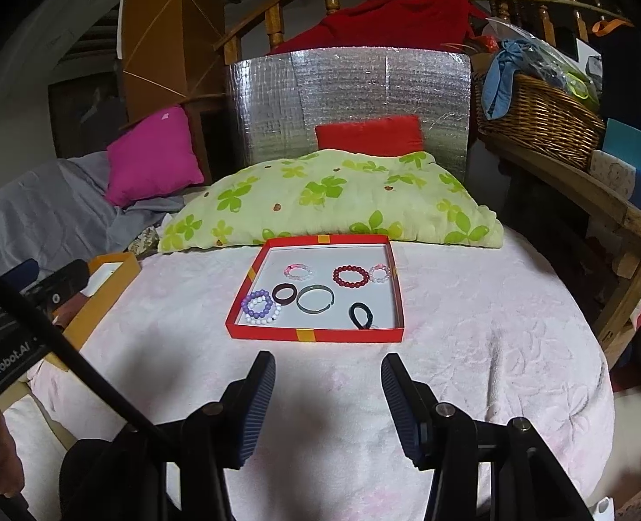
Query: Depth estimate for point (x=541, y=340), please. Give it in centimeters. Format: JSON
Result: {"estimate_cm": 32.4}
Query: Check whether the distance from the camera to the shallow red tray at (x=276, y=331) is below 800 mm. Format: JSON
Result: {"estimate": true}
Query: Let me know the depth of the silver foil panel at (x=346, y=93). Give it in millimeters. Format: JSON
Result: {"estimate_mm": 936}
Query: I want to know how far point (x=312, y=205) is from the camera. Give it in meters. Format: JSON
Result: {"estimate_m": 0.602}
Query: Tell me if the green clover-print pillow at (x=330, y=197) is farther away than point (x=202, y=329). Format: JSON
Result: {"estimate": true}
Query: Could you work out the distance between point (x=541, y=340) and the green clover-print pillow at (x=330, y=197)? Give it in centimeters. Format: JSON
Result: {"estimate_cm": 52.5}
